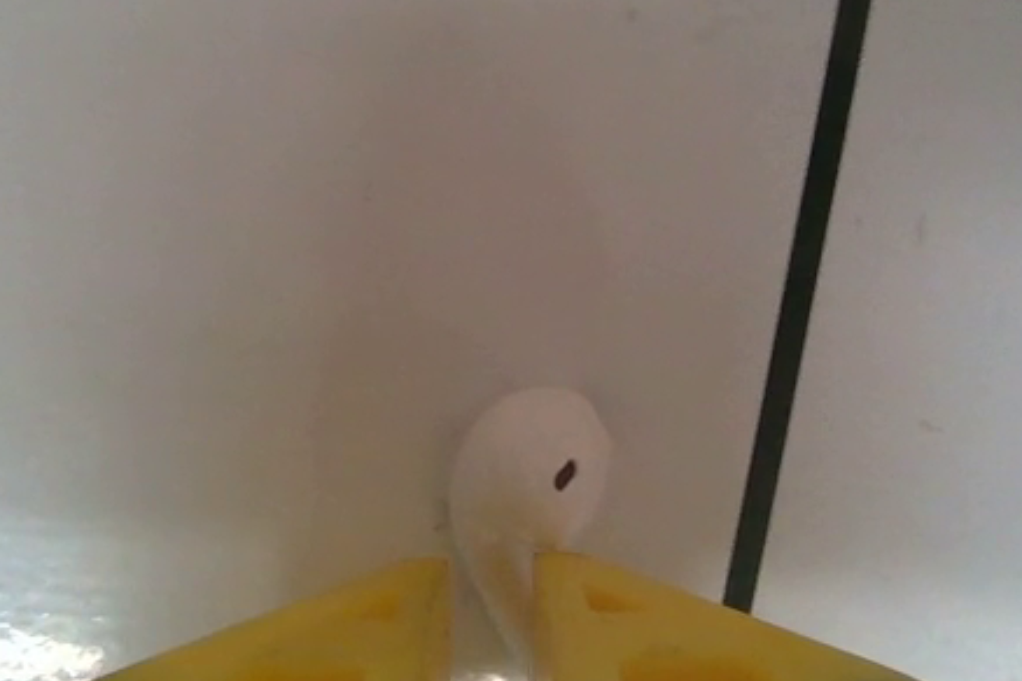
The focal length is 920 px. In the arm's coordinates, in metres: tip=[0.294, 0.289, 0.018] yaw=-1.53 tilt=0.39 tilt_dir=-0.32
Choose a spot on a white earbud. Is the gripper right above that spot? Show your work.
White earbud: at (526, 476)
Where the gripper would land: (485, 580)
Error right in the picture ~ 0.004 m
Error up in the picture ~ 0.012 m
Picture right, in the arm's axes = (cos(yaw), sin(yaw)) = (cos(-1.53), sin(-1.53)) = (0.041, -0.999)
Picture up, in the arm's axes = (-sin(yaw), cos(yaw)) = (0.999, 0.041)
Move = error right * picture right + error up * picture up = 0.004 * (0.041, -0.999) + 0.012 * (0.999, 0.041) = (0.012, -0.004) m
Goal = tip + move = (0.294, 0.289) + (0.012, -0.004) = (0.306, 0.285) m
Length of the move = sqrt(0.012**2 + (-0.004)**2) = 0.013 m
Lined up (within 0.02 m)? 0.013 < 0.02, so yes
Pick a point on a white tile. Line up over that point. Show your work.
White tile: at (197, 211)
Where the gripper would land: (485, 580)
Error right in the picture ~ -0.028 m
Error up in the picture ~ 0.040 m
Picture right, in the arm's axes = (cos(yaw), sin(yaw)) = (cos(-1.53), sin(-1.53)) = (0.041, -0.999)
Picture up, in the arm's axes = (-sin(yaw), cos(yaw)) = (0.999, 0.041)
Move = error right * picture right + error up * picture up = -0.028 * (0.041, -0.999) + 0.040 * (0.999, 0.041) = (0.039, 0.030) m
Goal = tip + move = (0.294, 0.289) + (0.039, 0.030) = (0.333, 0.319) m
Length of the move = sqrt(0.039**2 + 0.030**2) = 0.049 m
Lined up before moving (within 0.02 m)? 0.049 >= 0.02, so no
